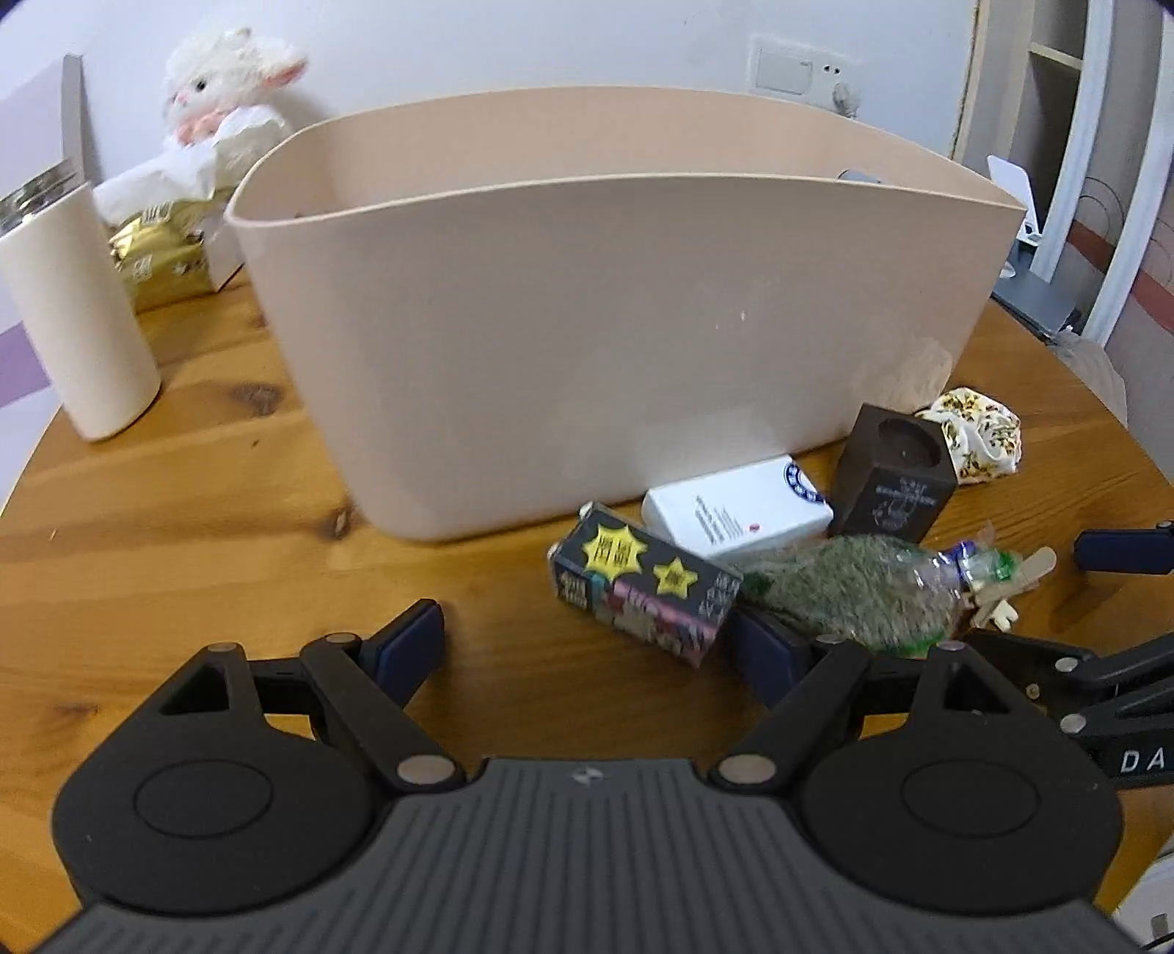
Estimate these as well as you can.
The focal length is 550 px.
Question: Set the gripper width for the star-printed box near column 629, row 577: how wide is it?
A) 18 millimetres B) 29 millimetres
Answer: B)

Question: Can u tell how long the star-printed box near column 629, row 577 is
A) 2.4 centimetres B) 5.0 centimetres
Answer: B)

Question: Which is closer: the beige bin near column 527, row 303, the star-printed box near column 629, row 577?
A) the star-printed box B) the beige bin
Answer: B)

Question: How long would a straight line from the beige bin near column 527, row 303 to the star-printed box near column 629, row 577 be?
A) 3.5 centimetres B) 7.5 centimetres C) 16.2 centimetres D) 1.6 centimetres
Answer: B)

